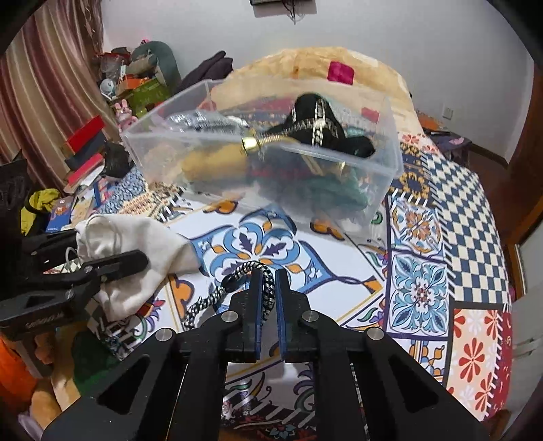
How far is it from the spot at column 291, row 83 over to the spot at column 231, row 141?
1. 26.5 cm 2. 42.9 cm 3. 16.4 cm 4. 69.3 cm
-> 3. 16.4 cm
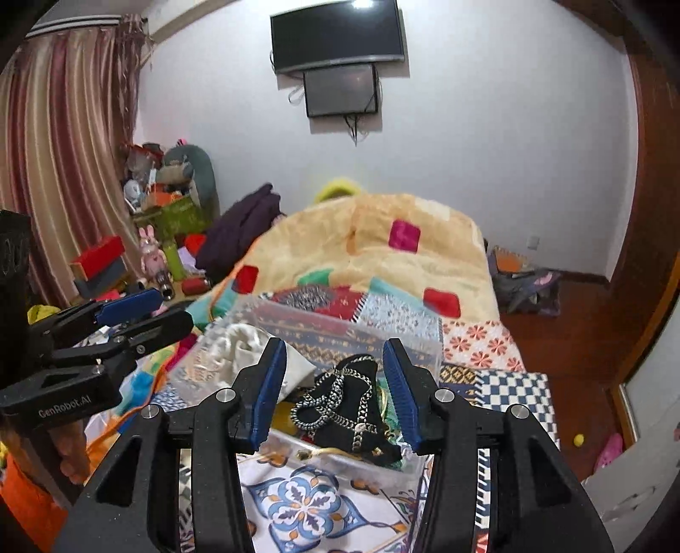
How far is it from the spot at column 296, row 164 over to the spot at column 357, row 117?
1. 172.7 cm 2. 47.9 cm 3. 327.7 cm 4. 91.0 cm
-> 2. 47.9 cm
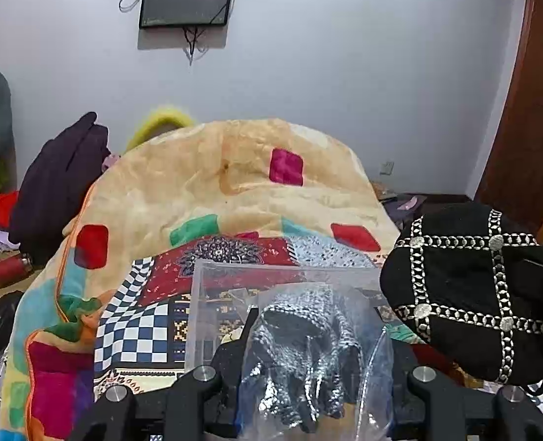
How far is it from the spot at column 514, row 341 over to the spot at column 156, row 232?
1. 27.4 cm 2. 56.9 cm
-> 2. 56.9 cm
